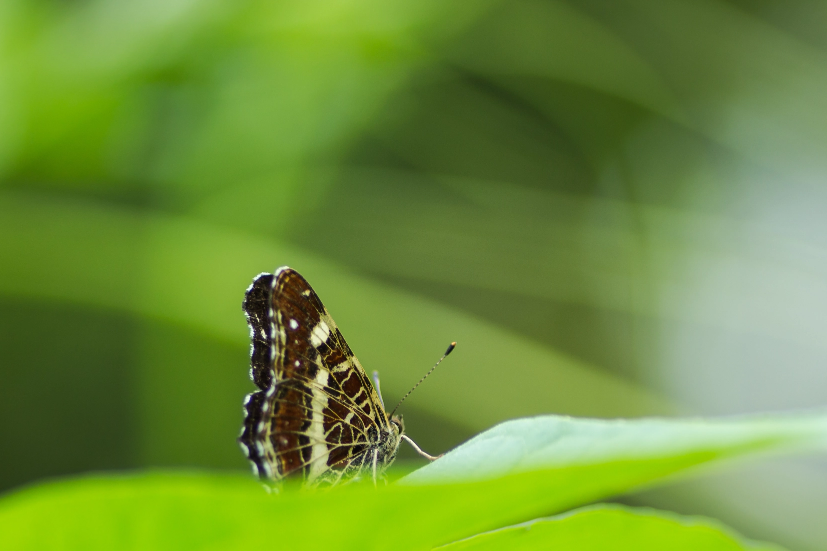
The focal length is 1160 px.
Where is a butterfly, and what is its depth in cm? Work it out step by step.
Position in the image: (311, 392)
Edges: (261, 273), (347, 480)
Apparent size = sqrt((347 - 261)^2 + (480 - 273)^2) = 224 px
True size ≈ 2.3 cm
Depth = focal length * true size / apparent size = 1160 * 2.3 / 224 = 11.9 cm
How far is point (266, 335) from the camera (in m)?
0.12
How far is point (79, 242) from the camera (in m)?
0.17
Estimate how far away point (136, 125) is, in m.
0.17
